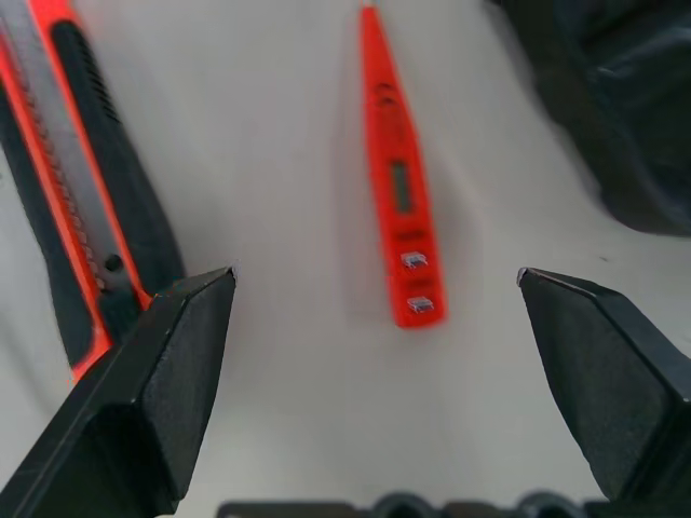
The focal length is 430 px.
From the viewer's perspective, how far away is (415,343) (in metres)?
0.148

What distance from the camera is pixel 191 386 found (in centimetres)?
7.4

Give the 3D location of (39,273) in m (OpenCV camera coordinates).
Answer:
(-0.101, 0.004, 0.140)

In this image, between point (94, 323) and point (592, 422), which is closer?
point (592, 422)

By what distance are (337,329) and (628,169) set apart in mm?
104

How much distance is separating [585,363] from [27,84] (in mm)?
167

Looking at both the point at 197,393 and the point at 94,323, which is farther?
the point at 94,323

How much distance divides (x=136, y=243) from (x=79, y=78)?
0.055 metres

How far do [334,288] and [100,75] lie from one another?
10.4 cm

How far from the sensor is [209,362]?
3.32 inches

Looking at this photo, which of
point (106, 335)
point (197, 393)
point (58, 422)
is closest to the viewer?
point (58, 422)

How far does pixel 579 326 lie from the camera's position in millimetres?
78

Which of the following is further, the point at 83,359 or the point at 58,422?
the point at 83,359

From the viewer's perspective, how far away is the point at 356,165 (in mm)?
146

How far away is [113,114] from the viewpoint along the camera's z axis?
138 mm

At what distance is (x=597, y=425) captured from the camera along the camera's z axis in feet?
0.240

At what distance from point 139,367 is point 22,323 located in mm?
110

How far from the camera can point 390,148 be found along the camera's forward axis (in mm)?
136

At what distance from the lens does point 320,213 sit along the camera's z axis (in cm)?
14.5

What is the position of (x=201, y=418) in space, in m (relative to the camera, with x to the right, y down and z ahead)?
(-0.027, 0.029, 0.079)

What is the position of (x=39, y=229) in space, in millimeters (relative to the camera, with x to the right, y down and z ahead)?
(-96, -10, 133)

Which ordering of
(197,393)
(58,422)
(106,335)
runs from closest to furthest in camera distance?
(58,422)
(197,393)
(106,335)

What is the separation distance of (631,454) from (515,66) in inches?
5.00
